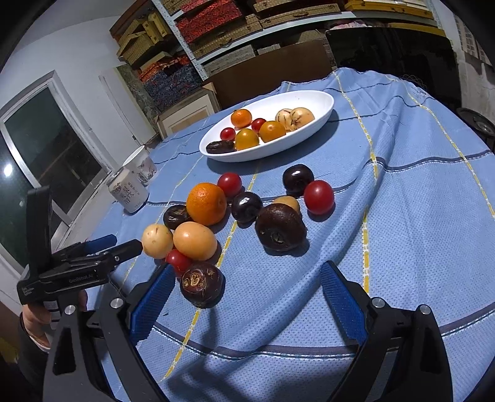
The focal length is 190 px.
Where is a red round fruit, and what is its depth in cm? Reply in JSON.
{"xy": [318, 193], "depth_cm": 15.2}
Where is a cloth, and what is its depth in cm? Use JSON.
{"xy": [410, 229], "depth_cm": 11.2}
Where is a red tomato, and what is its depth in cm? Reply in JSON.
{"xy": [229, 182], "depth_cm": 22.2}
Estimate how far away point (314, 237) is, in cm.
15.4
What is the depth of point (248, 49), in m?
0.95
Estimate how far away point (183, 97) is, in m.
1.35
